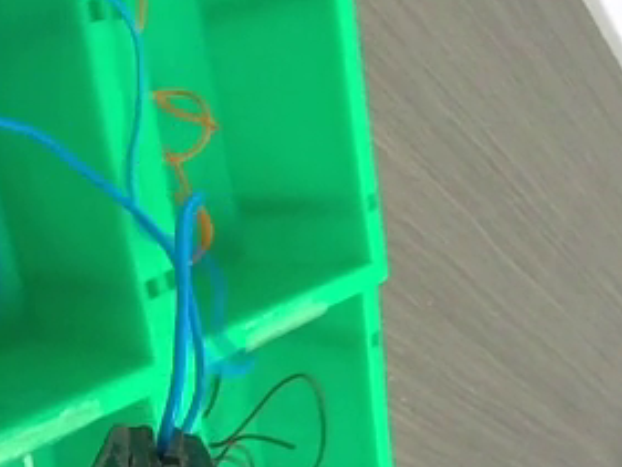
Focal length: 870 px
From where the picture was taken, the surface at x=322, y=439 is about 410mm away.
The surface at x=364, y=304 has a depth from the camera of 383mm.
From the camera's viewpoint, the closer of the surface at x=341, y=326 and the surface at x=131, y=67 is the surface at x=131, y=67.
